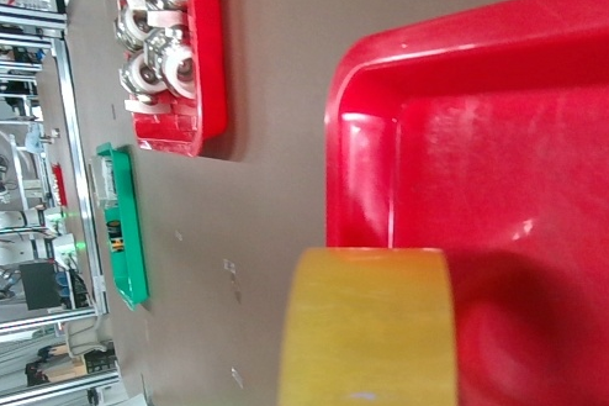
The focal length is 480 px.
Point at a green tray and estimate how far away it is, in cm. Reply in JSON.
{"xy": [125, 237], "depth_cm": 93.6}
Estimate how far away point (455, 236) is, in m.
0.22
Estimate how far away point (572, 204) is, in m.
0.17
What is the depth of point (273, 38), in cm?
34.4
